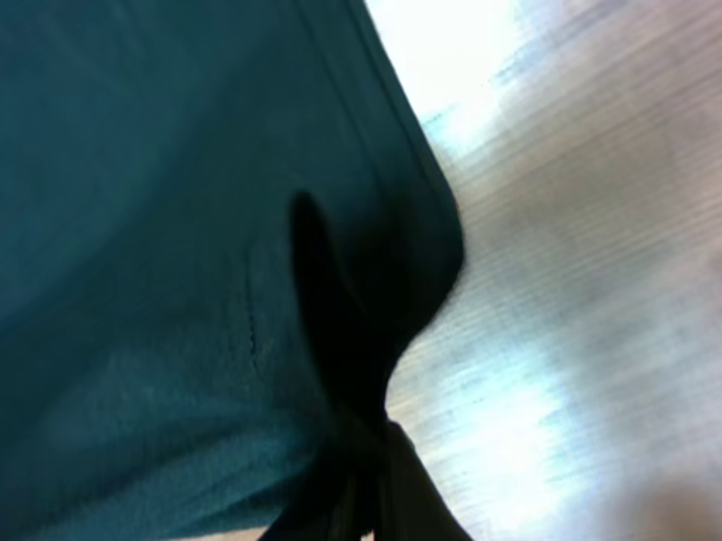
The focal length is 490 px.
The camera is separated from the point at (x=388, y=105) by 178 millimeters.
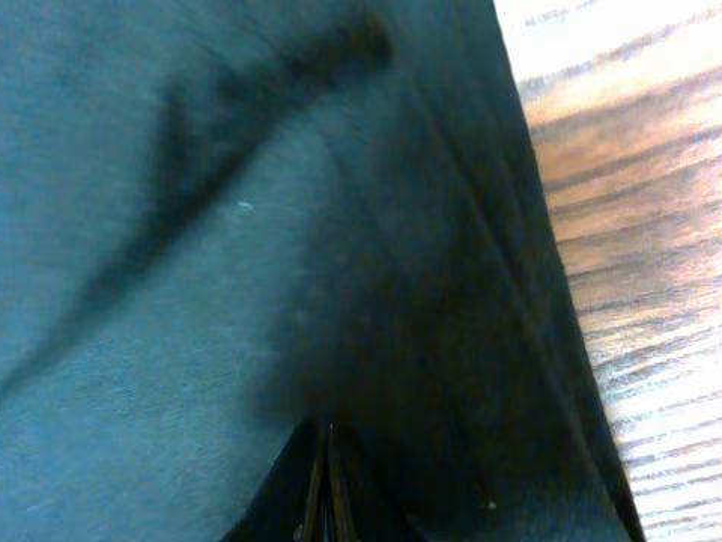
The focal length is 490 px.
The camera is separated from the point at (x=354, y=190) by 93 millimeters.
